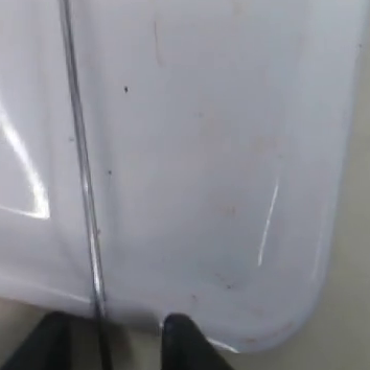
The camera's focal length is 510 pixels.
Euclidean distance, fingertips → the skewer at (80, 154)? (Unit: mm)
approximately 49 millimetres
